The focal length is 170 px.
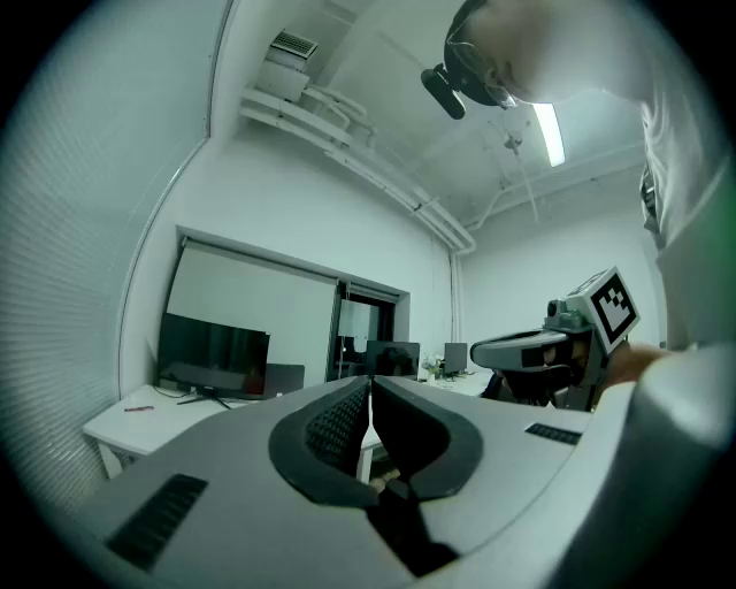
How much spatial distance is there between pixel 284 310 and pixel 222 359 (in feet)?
2.093

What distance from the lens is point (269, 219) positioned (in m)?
1.225

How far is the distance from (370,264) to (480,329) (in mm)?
2216

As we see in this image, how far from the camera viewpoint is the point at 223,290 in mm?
1084

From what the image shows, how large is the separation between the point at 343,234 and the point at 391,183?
826 millimetres

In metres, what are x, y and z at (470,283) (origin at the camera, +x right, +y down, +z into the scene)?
(1.865, -0.191, 2.860)

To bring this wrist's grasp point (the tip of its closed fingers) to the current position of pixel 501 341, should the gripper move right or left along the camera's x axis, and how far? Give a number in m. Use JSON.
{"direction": "right", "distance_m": 0.159}

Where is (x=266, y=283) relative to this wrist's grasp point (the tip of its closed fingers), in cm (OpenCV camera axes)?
(-82.3, -13.9, 117.9)

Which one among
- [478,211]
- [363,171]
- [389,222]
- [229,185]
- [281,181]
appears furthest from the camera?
[478,211]

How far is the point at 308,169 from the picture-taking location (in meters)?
1.501

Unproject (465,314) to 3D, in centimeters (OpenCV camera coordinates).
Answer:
(173.9, 36.4, 284.3)

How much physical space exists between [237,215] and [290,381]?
1.284 m

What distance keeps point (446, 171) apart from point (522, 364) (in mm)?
3025

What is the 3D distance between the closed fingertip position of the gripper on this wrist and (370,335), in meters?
1.957

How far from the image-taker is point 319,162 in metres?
1.589

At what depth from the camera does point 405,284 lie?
2.082 m

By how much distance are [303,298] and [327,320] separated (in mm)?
300

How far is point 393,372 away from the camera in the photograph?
1.482 metres

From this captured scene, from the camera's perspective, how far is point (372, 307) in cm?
208.4

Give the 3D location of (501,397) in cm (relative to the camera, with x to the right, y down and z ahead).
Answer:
(121.4, 93.3, 119.9)

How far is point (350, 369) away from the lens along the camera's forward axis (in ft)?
4.512

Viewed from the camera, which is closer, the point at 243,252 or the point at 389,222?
the point at 243,252

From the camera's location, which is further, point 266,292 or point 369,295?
point 369,295

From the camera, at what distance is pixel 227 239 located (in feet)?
3.381

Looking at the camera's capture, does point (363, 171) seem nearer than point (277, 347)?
No

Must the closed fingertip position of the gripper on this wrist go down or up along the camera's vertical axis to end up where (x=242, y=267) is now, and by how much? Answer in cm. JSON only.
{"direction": "up", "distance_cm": 26.3}

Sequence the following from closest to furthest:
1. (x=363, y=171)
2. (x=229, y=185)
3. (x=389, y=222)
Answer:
(x=229, y=185) < (x=363, y=171) < (x=389, y=222)
